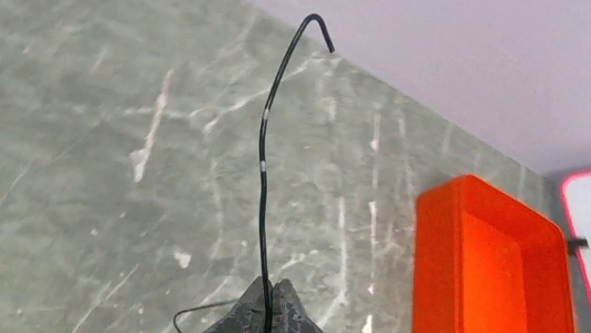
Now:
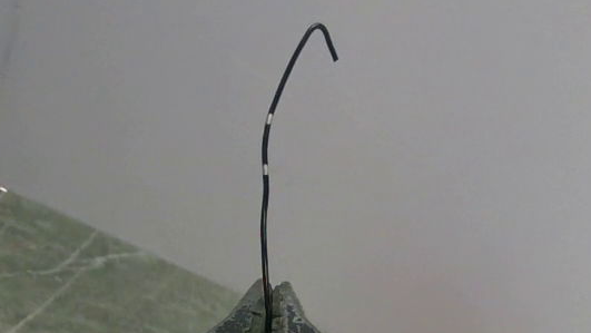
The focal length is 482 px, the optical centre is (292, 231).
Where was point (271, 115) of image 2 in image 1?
out of view
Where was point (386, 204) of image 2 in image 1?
out of view
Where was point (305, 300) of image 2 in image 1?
[340, 10]
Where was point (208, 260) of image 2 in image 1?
out of view
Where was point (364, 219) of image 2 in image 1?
out of view
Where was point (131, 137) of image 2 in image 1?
out of view
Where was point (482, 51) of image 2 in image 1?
out of view
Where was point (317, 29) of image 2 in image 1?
out of view
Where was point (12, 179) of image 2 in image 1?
out of view
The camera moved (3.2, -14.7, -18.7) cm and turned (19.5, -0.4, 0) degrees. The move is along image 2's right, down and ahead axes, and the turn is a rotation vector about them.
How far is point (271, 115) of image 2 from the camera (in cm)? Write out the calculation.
In image 1: out of view, so can't triangulate
Estimated depth ≈ 48.2 cm
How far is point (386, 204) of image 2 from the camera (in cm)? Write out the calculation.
In image 1: out of view, so can't triangulate
Estimated depth ≈ 56.5 cm
